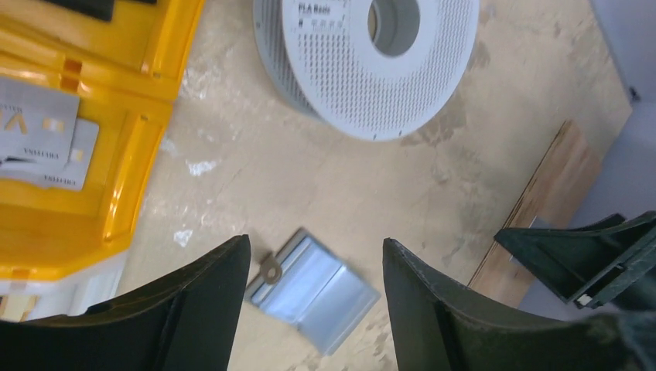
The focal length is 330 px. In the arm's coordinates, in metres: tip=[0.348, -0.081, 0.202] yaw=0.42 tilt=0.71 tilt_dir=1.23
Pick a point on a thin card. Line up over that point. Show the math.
Thin card: at (37, 108)
Spot straight below the gripper: (216, 152)
Gap right in the picture ≈ -0.114 m
Gap up in the picture ≈ 0.048 m
Picture right, in the arm's axes = (cos(yaw), sin(yaw)) = (cos(0.42), sin(0.42)) = (0.913, 0.408)
Picture up, in the arm's axes = (-sin(yaw), cos(yaw)) = (-0.408, 0.913)
Move = gap right · picture right + gap up · picture up = -0.114 · (0.913, 0.408) + 0.048 · (-0.408, 0.913) = (-0.124, -0.003) m
New position = tip + move = (0.348, -0.081) + (-0.124, -0.003) = (0.224, -0.084) m
Length of the move = √((-0.124)² + (-0.003)²) = 0.124 m
Lined up already (within 0.02 m)? 0.124 ≥ 0.02, so no
